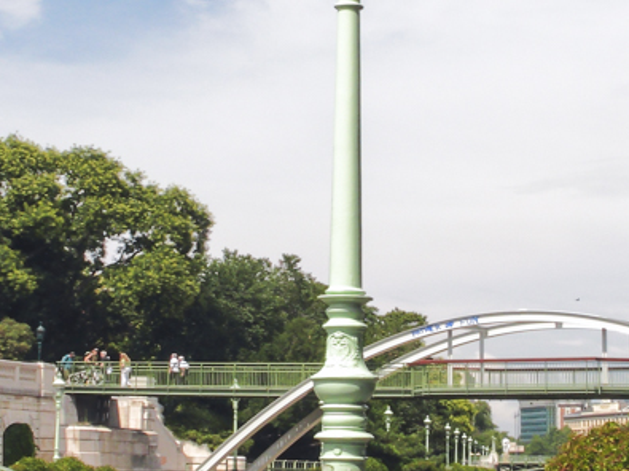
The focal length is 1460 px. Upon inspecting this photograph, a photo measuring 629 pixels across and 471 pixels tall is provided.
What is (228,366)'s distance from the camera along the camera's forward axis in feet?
262

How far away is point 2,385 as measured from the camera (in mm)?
68390

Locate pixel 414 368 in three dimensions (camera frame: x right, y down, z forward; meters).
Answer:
(5.41, 7.11, 78.71)

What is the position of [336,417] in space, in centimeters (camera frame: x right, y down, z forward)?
(14, 107, 866)

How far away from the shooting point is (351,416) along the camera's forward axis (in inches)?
339

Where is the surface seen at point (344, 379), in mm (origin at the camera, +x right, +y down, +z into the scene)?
(181, 839, 8610)

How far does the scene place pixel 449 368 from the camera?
255 ft

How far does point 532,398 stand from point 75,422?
76.8 feet

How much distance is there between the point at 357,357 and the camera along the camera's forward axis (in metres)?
8.79

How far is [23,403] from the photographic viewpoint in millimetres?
70154

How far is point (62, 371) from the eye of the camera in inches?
2930

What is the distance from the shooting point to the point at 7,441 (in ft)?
233

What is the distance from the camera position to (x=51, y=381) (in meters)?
72.7
